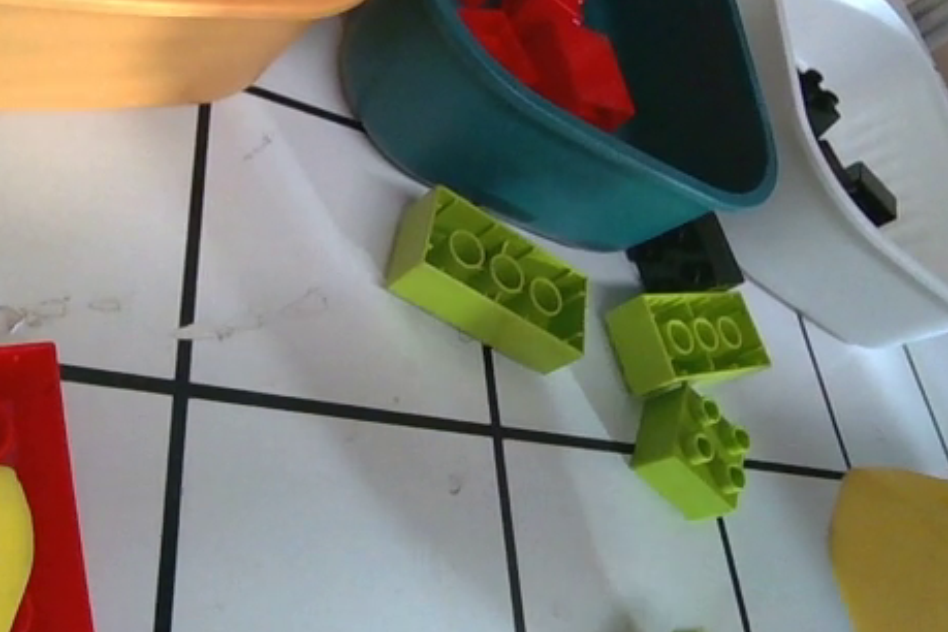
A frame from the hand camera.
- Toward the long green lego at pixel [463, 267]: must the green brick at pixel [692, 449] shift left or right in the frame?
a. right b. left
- b
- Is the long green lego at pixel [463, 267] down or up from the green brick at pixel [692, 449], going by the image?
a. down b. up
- b
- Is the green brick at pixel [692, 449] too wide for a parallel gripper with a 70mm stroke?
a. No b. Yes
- a
